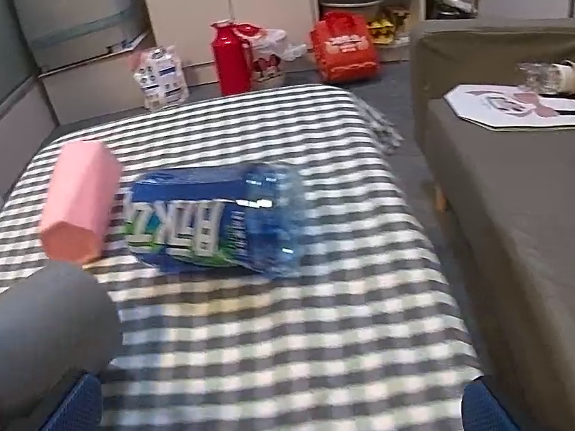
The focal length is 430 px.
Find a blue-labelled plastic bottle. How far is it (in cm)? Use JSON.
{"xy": [232, 216], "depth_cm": 24.9}
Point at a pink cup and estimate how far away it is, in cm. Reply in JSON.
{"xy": [83, 188], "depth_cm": 31.7}
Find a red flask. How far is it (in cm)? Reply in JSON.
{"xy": [232, 48], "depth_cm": 139.8}
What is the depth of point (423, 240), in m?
0.297
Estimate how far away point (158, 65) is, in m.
1.626
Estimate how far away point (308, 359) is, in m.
0.238
